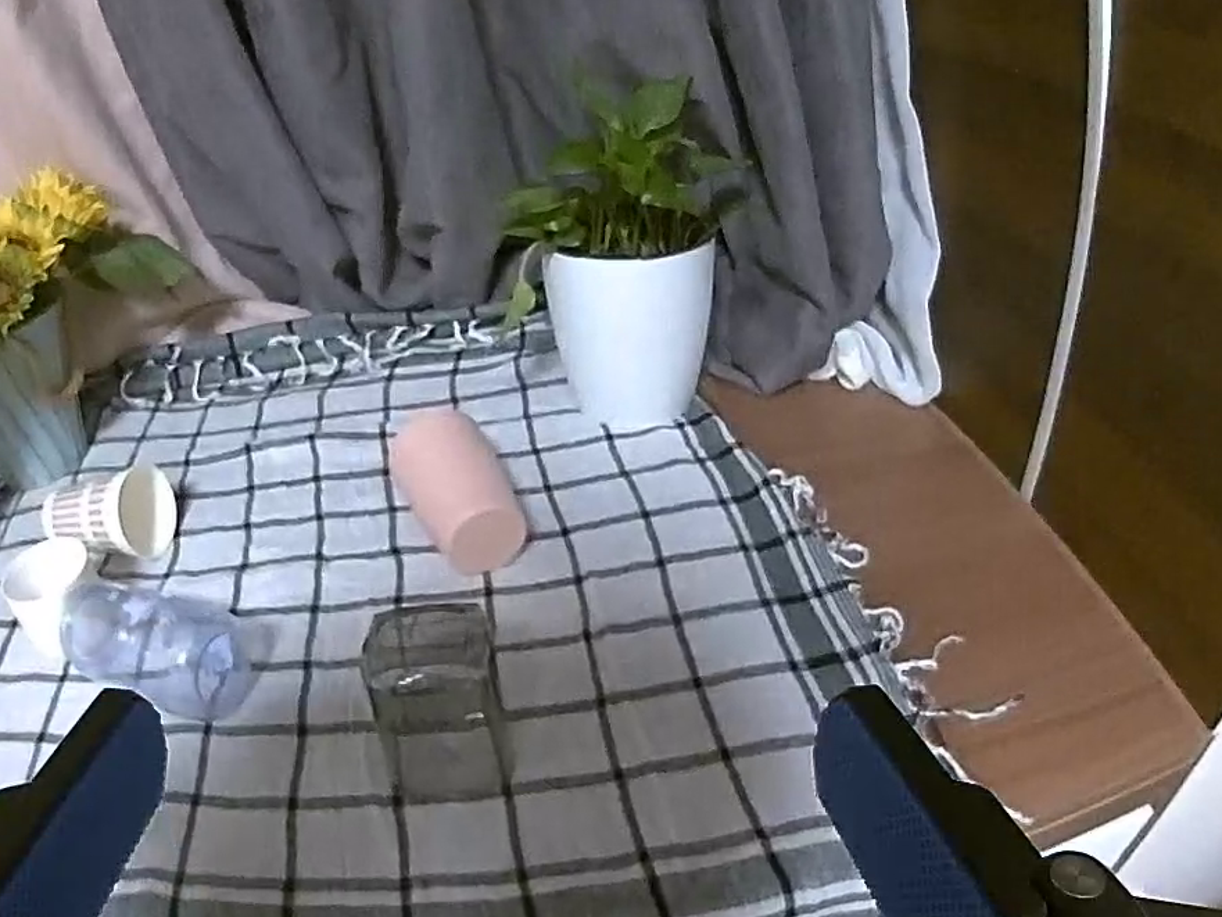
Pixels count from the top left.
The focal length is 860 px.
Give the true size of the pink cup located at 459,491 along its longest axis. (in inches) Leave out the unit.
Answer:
5.2
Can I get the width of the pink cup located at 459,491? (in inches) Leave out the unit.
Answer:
2.7
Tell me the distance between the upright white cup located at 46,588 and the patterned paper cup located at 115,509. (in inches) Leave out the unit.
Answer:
3.3
